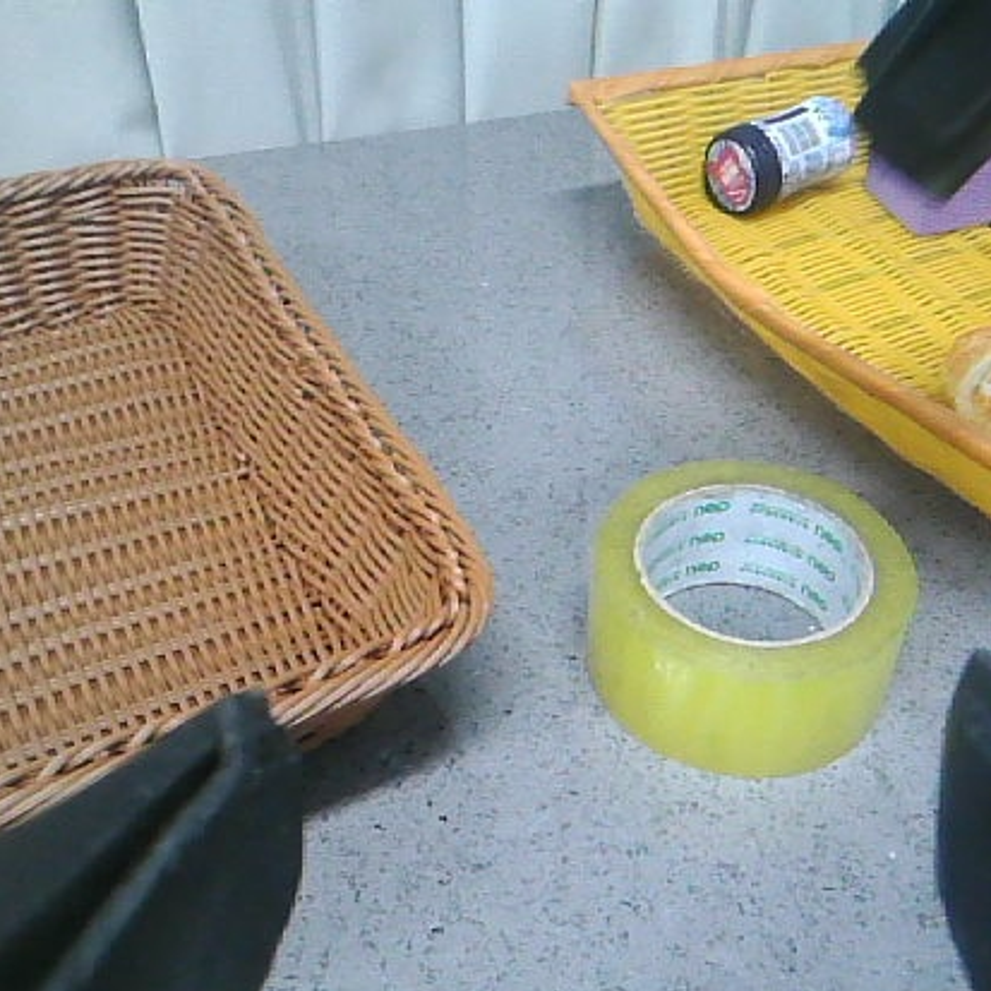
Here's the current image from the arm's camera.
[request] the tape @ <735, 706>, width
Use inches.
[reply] 4.0 in wide.
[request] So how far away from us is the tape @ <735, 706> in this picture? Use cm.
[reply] 36.6 cm from the camera.
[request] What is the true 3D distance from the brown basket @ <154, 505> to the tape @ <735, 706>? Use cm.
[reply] Roughly 23.8 cm in a straight line.
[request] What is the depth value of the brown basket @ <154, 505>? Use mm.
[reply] I'd estimate 448 mm.
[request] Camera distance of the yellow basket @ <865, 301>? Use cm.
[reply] It's about 62.1 cm away.
